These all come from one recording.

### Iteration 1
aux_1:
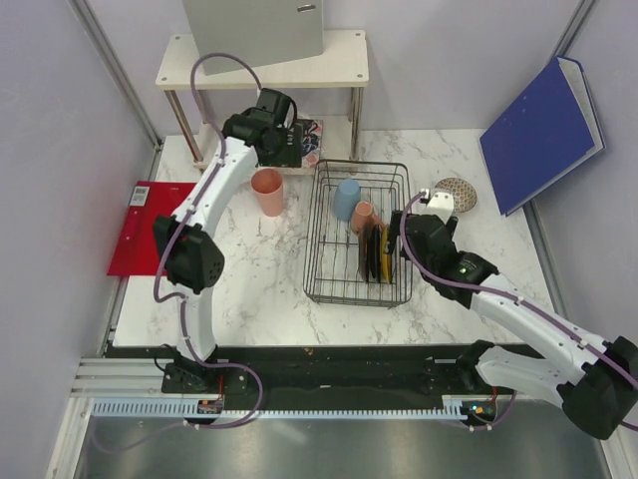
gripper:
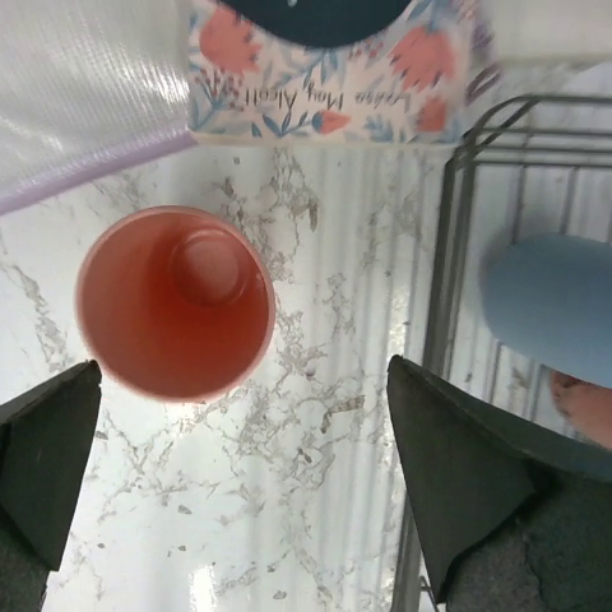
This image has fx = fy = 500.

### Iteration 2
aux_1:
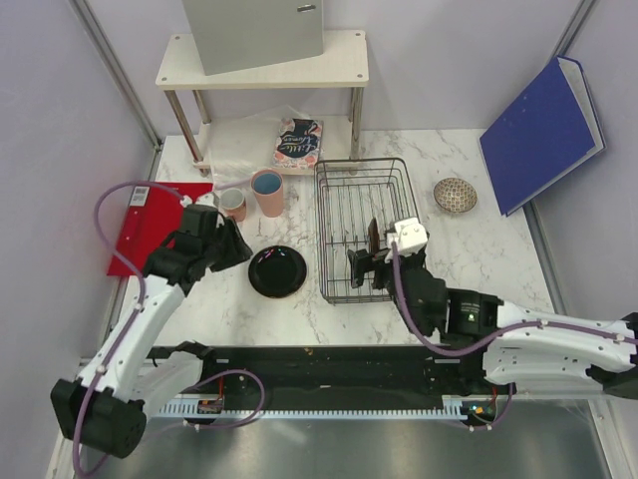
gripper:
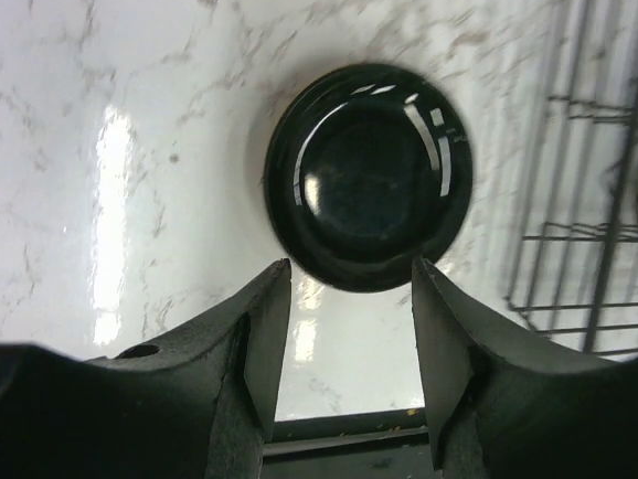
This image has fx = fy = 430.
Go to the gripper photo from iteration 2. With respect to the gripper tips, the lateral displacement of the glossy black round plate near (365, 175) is 0.9cm to the right.
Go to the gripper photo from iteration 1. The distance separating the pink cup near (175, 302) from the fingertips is 18.6cm.
